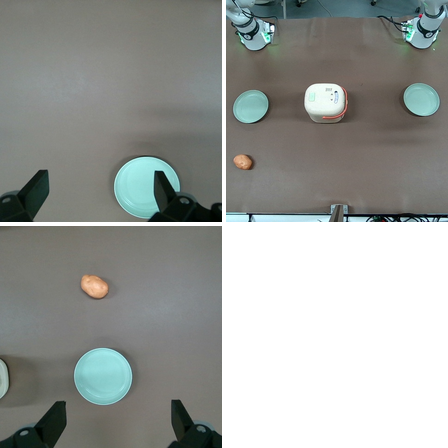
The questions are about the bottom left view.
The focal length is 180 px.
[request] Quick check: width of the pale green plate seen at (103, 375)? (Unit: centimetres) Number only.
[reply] 19.9
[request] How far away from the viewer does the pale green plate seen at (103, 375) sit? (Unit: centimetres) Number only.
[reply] 62.8
